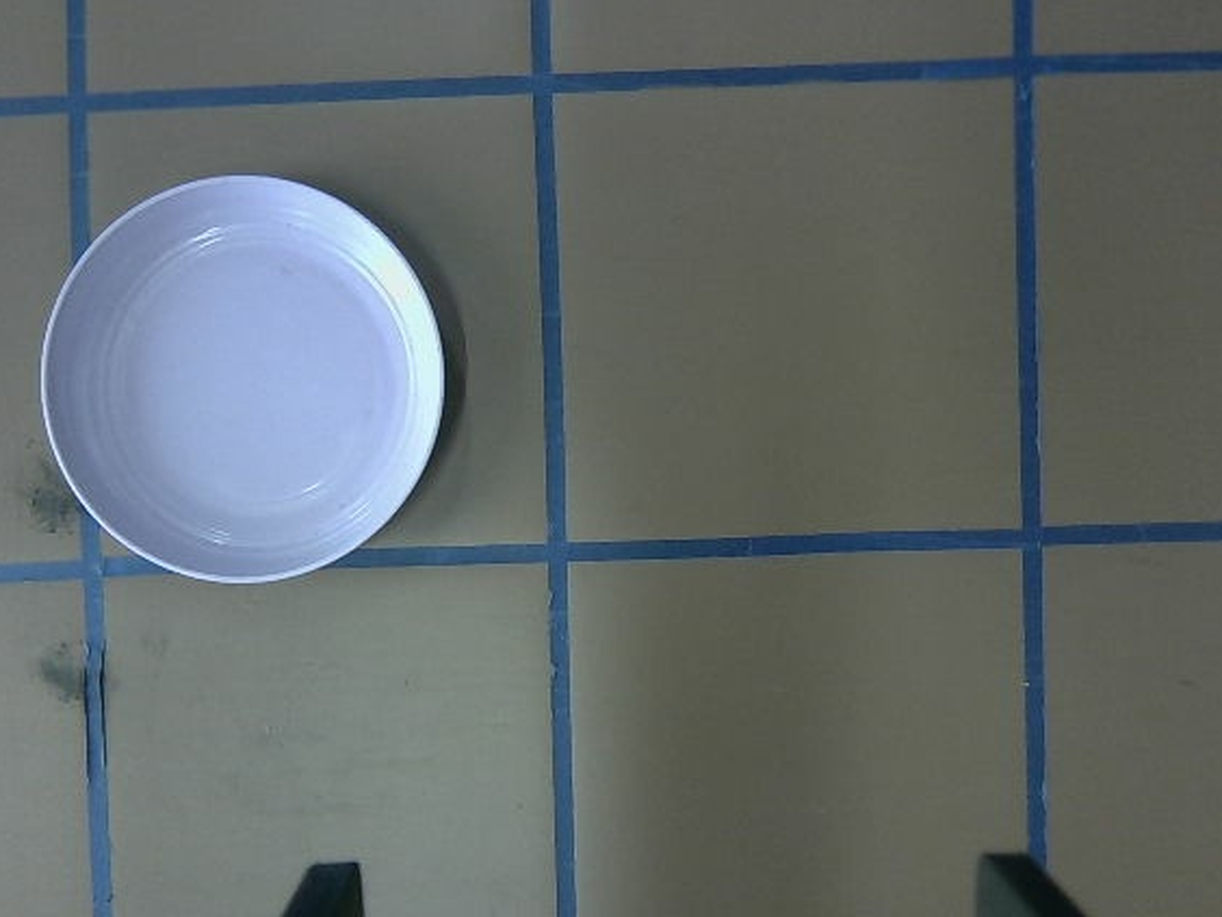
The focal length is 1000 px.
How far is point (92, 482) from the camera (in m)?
0.495
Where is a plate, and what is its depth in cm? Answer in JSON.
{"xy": [243, 360], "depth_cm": 51.1}
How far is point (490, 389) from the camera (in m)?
0.511
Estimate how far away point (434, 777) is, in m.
0.513
